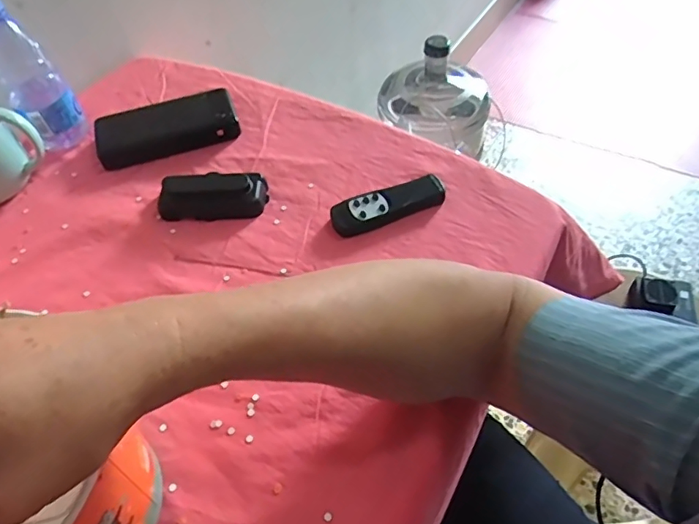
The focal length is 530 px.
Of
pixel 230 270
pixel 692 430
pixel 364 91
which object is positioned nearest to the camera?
pixel 692 430

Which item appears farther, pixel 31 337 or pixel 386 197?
pixel 386 197

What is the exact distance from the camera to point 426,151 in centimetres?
58.1

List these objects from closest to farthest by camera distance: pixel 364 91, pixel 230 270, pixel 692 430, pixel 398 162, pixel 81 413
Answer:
1. pixel 81 413
2. pixel 692 430
3. pixel 230 270
4. pixel 398 162
5. pixel 364 91

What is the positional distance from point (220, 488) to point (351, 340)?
0.581ft

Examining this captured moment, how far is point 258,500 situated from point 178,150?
0.396m

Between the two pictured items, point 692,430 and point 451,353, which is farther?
point 451,353

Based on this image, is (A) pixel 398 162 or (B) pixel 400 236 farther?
(A) pixel 398 162

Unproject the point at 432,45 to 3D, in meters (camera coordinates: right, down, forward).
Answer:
(0.188, -0.493, 1.212)

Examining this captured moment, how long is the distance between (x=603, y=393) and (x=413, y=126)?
1023 mm

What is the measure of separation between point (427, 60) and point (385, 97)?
0.127m

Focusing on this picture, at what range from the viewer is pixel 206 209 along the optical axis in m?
0.546

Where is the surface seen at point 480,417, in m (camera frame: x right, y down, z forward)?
(0.103, 0.123, 0.421)

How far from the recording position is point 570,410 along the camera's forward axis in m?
0.297

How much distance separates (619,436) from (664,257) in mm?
1473

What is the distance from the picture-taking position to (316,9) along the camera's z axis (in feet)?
4.392

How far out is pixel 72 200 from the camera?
562 millimetres

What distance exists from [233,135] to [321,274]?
358 mm

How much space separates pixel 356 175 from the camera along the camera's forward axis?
56.7cm

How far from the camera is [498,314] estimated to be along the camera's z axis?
33.8cm

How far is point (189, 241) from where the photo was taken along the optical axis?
1.709 ft

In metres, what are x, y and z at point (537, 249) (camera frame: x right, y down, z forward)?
(0.176, -0.011, 0.499)

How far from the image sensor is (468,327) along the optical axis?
0.330 meters
